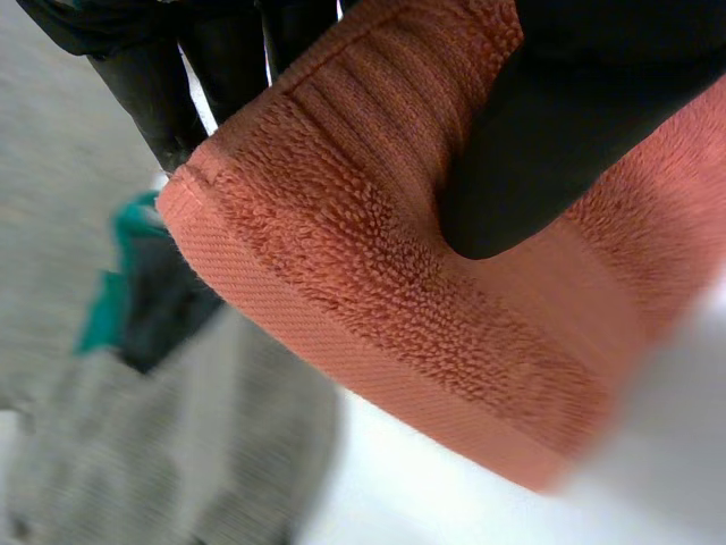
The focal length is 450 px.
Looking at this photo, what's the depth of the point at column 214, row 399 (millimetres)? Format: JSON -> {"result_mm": 279}
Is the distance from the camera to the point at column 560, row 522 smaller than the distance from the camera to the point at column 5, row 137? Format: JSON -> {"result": true}
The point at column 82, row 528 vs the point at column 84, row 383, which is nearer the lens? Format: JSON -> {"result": "point at column 82, row 528"}
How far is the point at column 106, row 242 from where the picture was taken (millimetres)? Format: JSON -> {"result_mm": 624}
